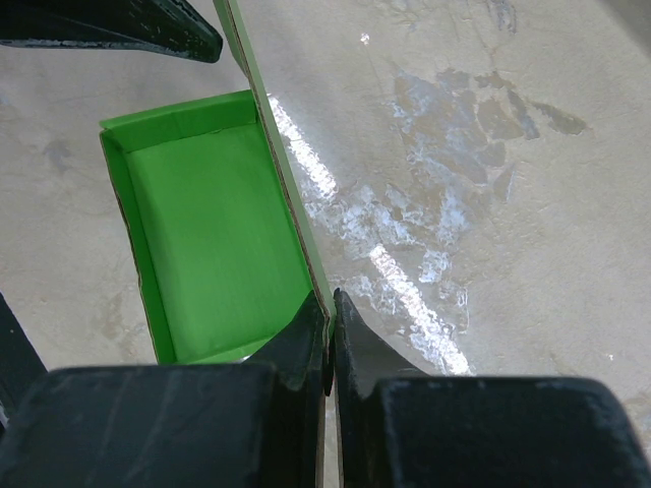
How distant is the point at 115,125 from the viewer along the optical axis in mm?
195

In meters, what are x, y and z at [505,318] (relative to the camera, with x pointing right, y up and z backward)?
(0.096, -0.038, -0.223)

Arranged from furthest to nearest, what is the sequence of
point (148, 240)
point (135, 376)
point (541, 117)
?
point (541, 117)
point (148, 240)
point (135, 376)

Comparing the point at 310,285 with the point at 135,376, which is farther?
the point at 310,285

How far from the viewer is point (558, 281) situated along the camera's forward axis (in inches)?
8.85

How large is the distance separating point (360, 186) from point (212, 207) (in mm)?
84

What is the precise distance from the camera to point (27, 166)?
0.783 feet

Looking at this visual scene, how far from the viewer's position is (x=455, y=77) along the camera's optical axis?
0.790 ft

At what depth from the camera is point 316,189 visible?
0.23 metres

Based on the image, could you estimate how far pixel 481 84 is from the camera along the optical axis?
24.0 cm

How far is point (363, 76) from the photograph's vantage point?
242mm

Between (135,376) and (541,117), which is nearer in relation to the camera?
(135,376)

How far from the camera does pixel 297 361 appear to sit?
0.08m

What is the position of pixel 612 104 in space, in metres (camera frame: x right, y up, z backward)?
(0.167, 0.088, -0.237)

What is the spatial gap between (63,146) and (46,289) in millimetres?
86

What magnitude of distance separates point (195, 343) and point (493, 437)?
0.635 ft

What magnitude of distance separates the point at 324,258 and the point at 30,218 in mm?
177

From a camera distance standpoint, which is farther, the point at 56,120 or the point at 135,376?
the point at 56,120

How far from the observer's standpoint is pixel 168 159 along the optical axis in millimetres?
218

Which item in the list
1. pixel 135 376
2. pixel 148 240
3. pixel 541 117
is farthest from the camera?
pixel 541 117

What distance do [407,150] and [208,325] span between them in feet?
0.49

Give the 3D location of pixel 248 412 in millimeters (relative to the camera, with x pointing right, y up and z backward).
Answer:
(-7, -13, -32)

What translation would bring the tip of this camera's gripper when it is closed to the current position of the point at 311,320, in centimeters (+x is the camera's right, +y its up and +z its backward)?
(-0.5, -0.1, 4.1)

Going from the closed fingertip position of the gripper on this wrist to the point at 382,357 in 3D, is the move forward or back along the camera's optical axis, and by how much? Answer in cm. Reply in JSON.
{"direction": "back", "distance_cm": 6.5}

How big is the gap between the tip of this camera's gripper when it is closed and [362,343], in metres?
0.06

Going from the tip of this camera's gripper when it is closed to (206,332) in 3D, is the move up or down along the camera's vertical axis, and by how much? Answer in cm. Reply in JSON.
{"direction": "down", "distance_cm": 2.4}

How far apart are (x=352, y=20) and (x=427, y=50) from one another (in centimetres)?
5.0
